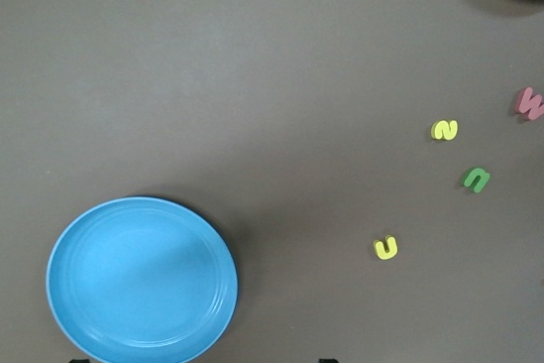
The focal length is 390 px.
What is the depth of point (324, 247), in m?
0.429
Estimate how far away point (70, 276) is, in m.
0.406
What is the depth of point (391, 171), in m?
0.413
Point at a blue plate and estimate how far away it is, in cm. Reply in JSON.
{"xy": [142, 282], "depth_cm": 41.8}
